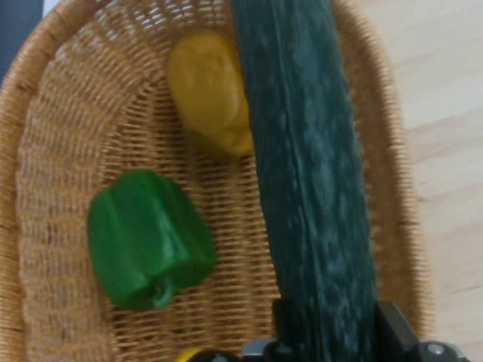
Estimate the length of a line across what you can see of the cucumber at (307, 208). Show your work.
Actual size ~ 2.9 cm
Edge pixels: (265, 215), (365, 200)
Apparent size = sqrt((365 - 265)**2 + (215 - 200)**2) = 101 px
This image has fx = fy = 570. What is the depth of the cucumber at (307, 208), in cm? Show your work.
Depth = focal length * actual size / apparent size = 570 * 2.9 / 101 = 16.4 cm
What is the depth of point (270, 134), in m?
0.163
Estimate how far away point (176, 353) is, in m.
0.398
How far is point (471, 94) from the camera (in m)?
0.384
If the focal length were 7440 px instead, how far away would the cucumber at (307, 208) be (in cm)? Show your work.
Depth = focal length * actual size / apparent size = 7440 * 2.9 / 101 = 213.6 cm
